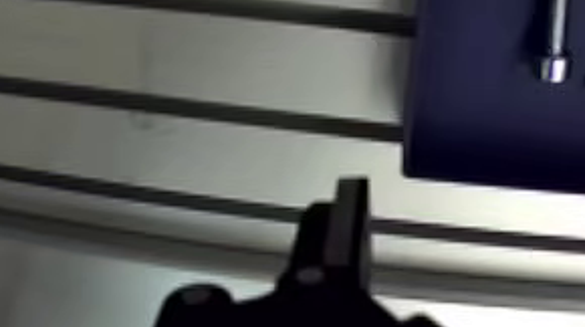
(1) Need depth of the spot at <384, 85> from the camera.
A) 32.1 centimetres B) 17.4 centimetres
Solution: A
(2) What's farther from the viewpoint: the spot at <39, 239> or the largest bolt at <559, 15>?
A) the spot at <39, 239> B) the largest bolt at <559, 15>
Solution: A
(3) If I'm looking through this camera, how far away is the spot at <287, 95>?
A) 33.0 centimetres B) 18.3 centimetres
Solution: A
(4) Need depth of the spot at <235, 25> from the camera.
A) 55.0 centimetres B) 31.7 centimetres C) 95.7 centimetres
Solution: B
